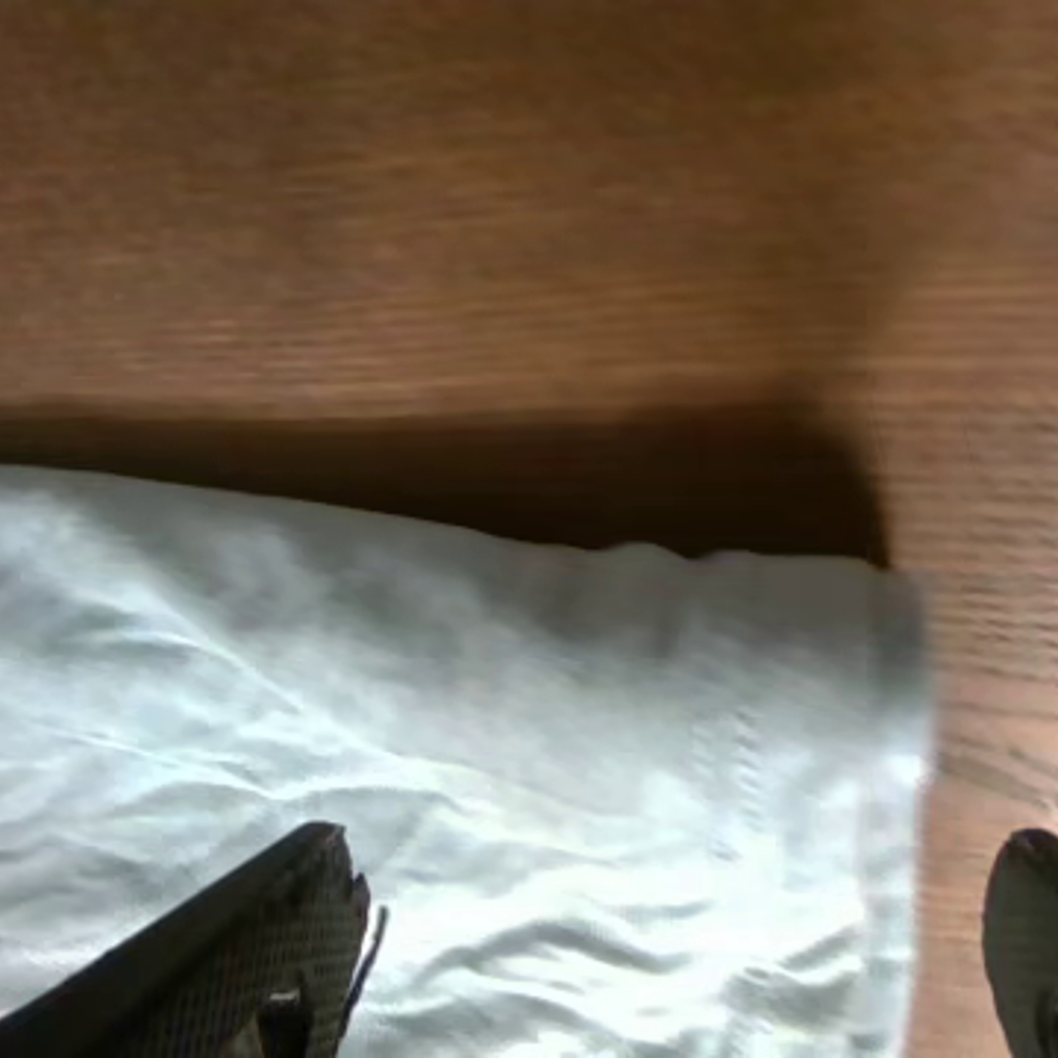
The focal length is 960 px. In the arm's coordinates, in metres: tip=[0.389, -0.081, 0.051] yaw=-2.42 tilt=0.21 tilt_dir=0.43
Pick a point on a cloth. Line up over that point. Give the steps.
Cloth: at (86, 671)
Spot straight below the gripper: (725, 690)
Error right in the image: about -0.110 m
Error up in the image: about -0.014 m
Image right, in the arm's axes = (cos(yaw), sin(yaw)) = (cos(-2.42), sin(-2.42)) = (-0.751, -0.661)
Image up, in the arm's axes = (-sin(yaw), cos(yaw)) = (0.661, -0.751)
Move = error right * image right + error up * image up = -0.110 * (-0.751, -0.661) + (-0.014) * (0.661, -0.751) = (0.073, 0.083) m
Target = tip + move = (0.389, -0.081) + (0.073, 0.083) = (0.462, 0.002) m
Distance to move = sqrt(0.073^2 + 0.083^2) = 0.111 m
Lined up before moving (within 0.02 m)? 0.111 >= 0.02, so no
